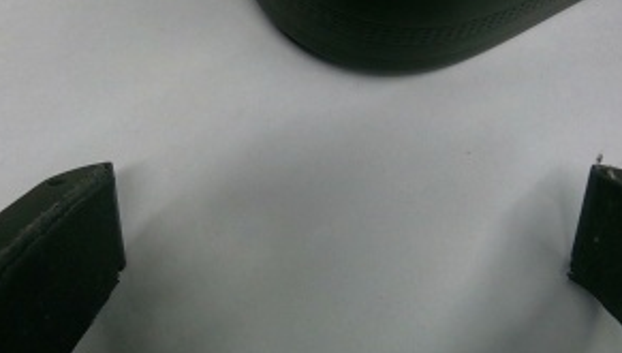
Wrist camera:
[INFO] Distance (the spot at <216, 131>, the spot at <332, 347>) (millimetres): 56
[INFO] estimated 3D distance, the spot at <187, 88> to the spot at <325, 5> (millimetres): 41
[INFO] far object the spot at <187, 88> vs the spot at <332, 347>: spot at <187, 88>
[INFO] the spot at <300, 18> camera distance (millimetres): 111
